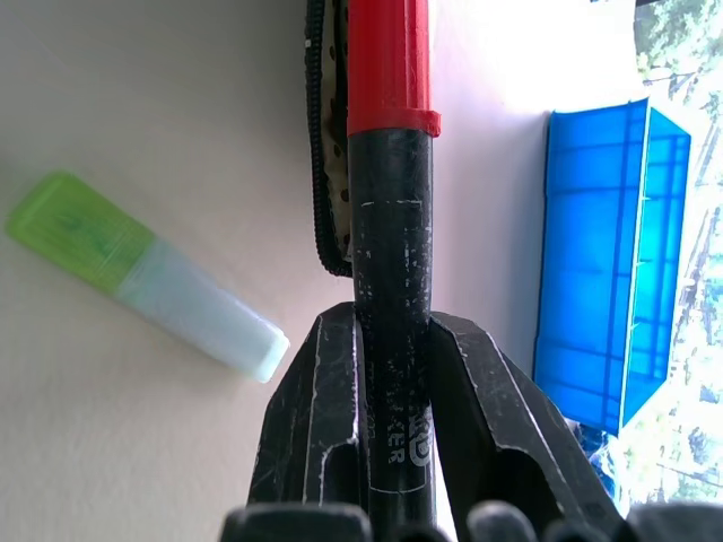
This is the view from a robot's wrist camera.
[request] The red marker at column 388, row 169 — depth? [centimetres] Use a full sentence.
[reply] The depth of the red marker at column 388, row 169 is 8.5 cm.
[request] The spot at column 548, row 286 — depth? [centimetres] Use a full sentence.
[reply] The spot at column 548, row 286 appears at a camera distance of 43.2 cm.
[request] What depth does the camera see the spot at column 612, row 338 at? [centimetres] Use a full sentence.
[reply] The range from the camera to the spot at column 612, row 338 is 38.8 cm.
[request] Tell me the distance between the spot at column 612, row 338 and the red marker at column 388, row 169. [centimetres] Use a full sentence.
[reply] The 3D distance between the spot at column 612, row 338 and the red marker at column 388, row 169 comes to 38.2 cm.
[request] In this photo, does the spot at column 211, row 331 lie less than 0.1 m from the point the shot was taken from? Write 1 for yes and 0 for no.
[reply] 0
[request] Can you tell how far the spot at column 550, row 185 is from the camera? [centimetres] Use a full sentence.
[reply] Looking through the camera, the spot at column 550, row 185 is about 42.5 cm away.
